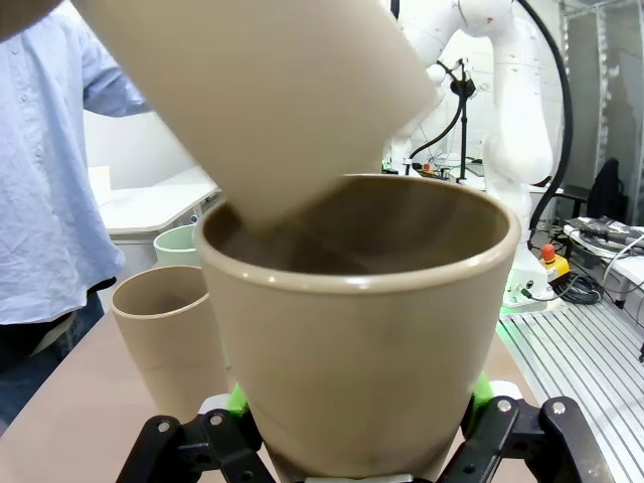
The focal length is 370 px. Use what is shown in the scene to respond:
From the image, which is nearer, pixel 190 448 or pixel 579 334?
pixel 190 448

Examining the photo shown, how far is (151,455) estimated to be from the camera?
76 mm

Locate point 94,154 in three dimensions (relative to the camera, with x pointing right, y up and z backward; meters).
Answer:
(-1.293, 0.526, -1.737)

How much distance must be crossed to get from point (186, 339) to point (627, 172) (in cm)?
387.0

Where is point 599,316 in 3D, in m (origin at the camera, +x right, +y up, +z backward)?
(0.686, -0.171, -0.710)

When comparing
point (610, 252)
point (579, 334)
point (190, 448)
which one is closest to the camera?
point (190, 448)

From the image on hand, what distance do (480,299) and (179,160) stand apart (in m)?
3.19

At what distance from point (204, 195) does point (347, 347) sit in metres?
1.40

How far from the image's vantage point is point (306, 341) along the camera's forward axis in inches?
2.52

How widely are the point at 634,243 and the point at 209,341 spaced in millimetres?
1096

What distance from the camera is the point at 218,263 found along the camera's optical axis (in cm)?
6.6

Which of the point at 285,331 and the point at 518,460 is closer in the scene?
the point at 285,331

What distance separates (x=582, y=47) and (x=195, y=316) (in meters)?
4.20

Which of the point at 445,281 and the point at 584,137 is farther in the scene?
the point at 584,137

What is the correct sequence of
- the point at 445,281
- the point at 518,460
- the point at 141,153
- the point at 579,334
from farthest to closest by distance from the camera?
the point at 141,153
the point at 579,334
the point at 518,460
the point at 445,281

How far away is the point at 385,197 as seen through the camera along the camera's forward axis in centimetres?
11.8

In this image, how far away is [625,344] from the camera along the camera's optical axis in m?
0.58

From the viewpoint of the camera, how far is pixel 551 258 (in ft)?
2.79

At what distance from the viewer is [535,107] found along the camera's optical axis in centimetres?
63.4

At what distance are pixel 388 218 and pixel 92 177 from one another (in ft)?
4.96

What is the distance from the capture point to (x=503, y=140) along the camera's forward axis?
2.220ft

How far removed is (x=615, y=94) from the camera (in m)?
2.50

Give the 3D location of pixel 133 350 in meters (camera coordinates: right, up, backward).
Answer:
(-0.142, -0.077, -0.241)
